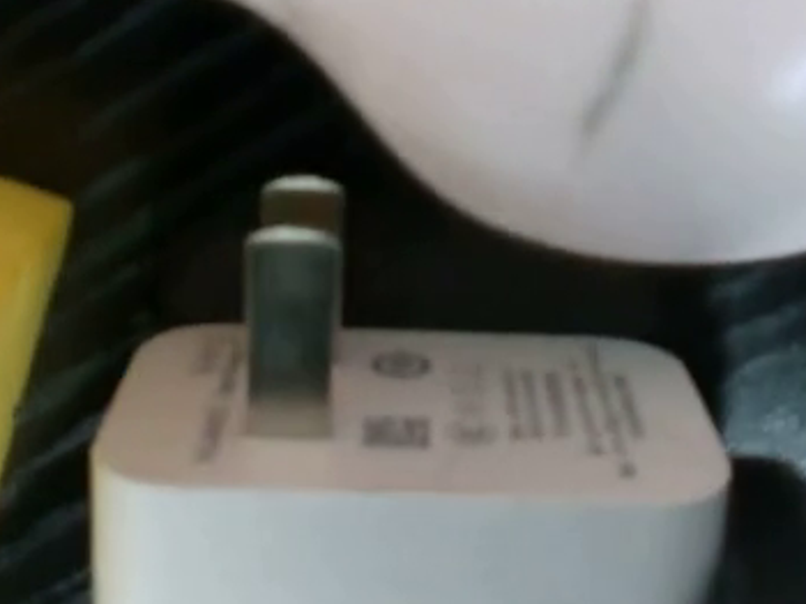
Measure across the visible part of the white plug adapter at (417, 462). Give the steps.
True size ≈ 4.5 cm
Edges: (93, 462), (728, 462)
Apparent size = 728 - 93 = 635 px
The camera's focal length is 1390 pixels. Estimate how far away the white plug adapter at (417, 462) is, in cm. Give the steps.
Distance = focal length × true size / apparent size = 1390 × 4.5 / 635 = 9.9 cm
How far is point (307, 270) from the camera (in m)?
0.10
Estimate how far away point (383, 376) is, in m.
0.11
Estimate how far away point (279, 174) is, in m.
0.12
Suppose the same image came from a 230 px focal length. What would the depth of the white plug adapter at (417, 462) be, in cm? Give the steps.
Distance = focal length × true size / apparent size = 230 × 4.5 / 635 = 1.6 cm
